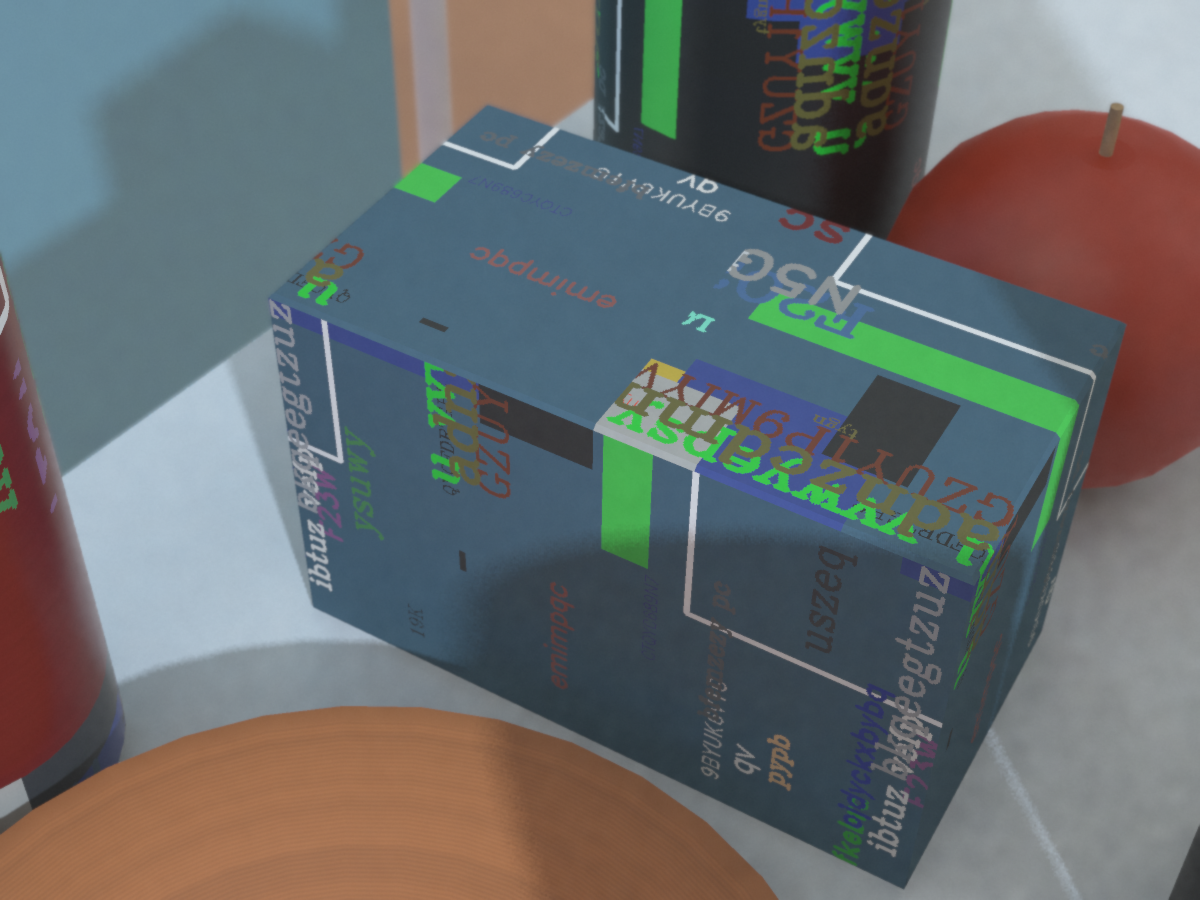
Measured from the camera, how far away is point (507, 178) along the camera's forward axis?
31.9 cm

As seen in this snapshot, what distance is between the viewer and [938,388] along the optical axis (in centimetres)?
28.1

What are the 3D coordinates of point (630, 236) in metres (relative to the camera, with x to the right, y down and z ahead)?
(0.005, -0.036, 0.307)

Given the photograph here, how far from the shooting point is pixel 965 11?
1.674 ft

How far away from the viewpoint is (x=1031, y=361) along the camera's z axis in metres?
0.285

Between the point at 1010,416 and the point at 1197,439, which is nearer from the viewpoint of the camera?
the point at 1010,416

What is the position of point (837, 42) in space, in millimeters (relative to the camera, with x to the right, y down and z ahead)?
(45, -78, 349)

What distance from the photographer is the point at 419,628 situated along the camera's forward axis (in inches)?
13.12

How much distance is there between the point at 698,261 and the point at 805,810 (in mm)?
93

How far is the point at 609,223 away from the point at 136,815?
124mm

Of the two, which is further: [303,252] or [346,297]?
[303,252]

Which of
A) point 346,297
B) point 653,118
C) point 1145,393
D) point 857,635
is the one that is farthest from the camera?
point 653,118

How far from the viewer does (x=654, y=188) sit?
0.317 metres

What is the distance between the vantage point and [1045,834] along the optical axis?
314 millimetres

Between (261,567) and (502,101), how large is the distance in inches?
58.64

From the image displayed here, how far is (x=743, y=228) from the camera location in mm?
309

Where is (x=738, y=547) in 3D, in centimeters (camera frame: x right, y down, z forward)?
(2.1, 1.5, 27.3)

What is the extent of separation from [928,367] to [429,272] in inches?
3.23

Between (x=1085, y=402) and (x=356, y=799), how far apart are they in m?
0.133

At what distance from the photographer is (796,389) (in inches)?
11.03

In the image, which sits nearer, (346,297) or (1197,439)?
(346,297)

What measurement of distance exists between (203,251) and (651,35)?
0.489 m

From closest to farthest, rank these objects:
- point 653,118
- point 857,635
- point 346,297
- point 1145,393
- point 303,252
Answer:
1. point 857,635
2. point 346,297
3. point 1145,393
4. point 653,118
5. point 303,252
